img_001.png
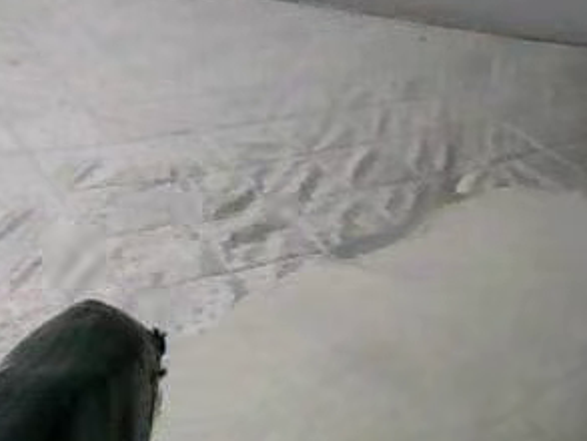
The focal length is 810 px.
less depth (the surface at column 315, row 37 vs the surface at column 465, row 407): surface at column 465, row 407
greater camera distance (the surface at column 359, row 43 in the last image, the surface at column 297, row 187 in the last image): surface at column 359, row 43 in the last image
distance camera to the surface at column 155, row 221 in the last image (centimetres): 77
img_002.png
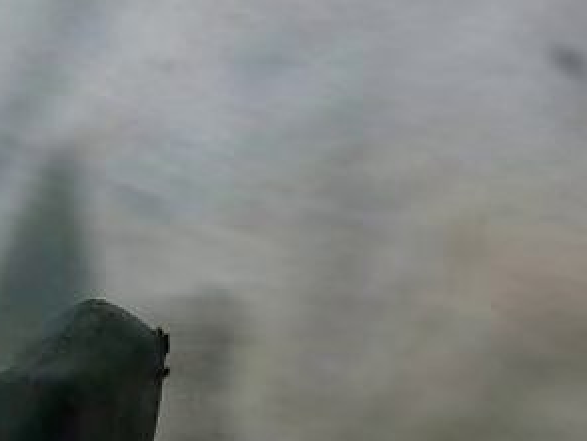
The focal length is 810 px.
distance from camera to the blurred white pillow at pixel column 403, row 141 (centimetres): 10
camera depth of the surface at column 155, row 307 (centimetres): 11
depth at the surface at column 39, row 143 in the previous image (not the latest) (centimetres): 89
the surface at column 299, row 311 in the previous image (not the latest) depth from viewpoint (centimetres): 43
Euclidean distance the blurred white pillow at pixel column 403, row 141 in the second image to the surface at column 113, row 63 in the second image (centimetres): 4
